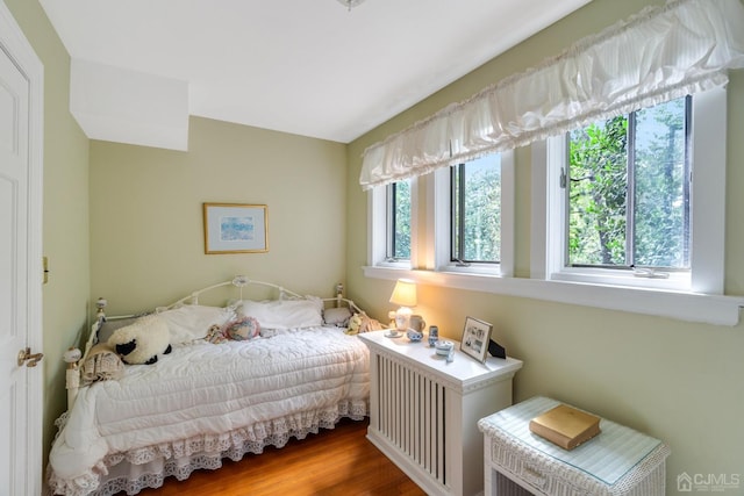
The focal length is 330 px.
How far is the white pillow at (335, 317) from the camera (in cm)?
324.8
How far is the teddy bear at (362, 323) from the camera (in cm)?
292.2
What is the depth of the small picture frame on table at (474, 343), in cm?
189.3
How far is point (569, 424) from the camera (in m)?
1.323
